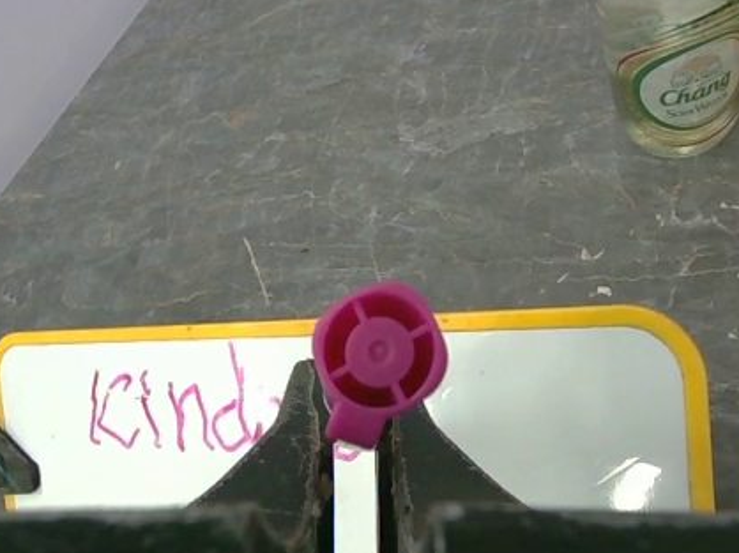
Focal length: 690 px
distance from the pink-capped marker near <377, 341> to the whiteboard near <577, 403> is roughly 12 cm
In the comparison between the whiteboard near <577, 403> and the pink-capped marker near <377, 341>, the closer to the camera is the pink-capped marker.
